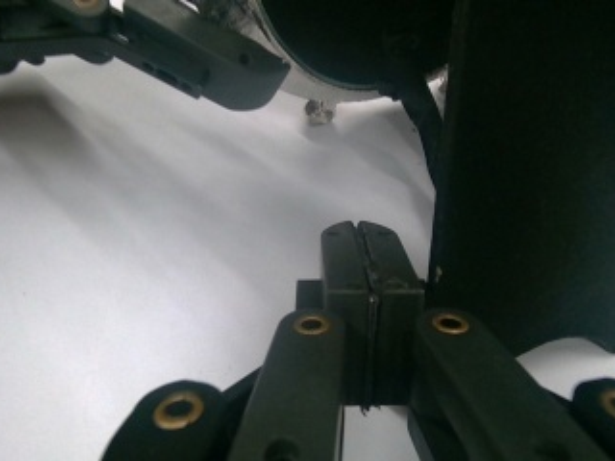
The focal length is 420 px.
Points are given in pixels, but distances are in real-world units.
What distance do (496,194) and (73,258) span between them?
5.23 inches

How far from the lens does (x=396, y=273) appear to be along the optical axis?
80mm

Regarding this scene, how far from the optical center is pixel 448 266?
9.4 cm

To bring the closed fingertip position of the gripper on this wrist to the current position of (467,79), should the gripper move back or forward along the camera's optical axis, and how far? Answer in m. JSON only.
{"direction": "back", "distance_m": 0.023}

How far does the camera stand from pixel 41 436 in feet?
0.37

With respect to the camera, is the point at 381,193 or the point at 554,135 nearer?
the point at 554,135

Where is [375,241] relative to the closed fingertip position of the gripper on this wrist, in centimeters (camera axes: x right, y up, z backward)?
(0.3, 0.4, 1.9)

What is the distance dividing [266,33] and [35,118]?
128mm

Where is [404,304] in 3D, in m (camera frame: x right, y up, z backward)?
(0.017, -0.013, -0.074)

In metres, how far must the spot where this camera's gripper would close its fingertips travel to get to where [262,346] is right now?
0.04

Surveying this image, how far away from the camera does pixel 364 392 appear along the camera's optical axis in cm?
7.9

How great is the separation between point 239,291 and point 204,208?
0.119 feet

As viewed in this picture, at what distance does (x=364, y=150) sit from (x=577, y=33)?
3.10 inches

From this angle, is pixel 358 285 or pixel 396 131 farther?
pixel 396 131

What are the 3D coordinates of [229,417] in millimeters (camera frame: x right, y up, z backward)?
(-10, -24, -55)

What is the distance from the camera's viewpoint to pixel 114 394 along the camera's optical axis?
116 mm

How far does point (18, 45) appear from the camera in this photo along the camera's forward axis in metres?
0.10

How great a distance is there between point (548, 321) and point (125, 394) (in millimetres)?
114

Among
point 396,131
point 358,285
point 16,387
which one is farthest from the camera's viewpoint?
point 396,131

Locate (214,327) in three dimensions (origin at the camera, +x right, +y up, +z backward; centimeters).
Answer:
(-2.7, -2.9, -12.4)

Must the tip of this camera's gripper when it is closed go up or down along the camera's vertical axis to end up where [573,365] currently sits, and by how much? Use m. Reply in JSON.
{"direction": "down", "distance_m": 0.030}

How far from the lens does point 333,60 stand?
0.13 m

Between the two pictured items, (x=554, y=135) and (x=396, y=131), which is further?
(x=396, y=131)

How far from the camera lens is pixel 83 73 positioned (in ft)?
0.67

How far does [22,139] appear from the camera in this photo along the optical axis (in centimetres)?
18.0

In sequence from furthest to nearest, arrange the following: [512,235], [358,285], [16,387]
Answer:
[16,387] → [512,235] → [358,285]

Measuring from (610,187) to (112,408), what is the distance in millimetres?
142
